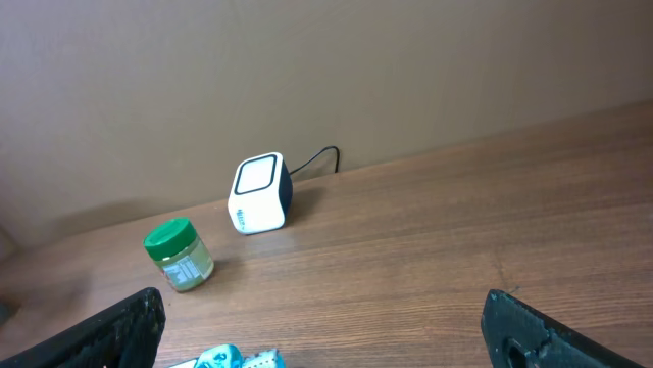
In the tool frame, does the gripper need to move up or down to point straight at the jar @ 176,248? down
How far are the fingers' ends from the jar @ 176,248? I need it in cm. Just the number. 38.7
